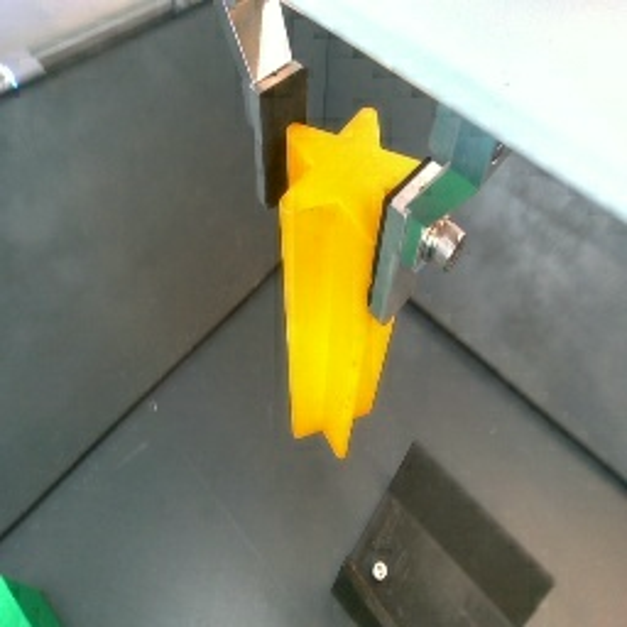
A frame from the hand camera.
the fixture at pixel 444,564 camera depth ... 12 in
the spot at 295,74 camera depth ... 6 in
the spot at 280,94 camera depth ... 6 in
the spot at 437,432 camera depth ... 14 in
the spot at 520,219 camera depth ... 14 in
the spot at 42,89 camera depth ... 12 in
